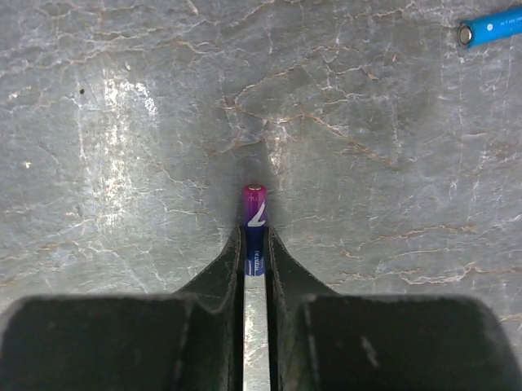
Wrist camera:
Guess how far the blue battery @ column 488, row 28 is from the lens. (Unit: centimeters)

12.4 centimeters

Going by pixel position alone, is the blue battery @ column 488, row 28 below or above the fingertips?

above

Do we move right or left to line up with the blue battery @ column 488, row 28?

right

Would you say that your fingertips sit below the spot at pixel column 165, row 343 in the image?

no

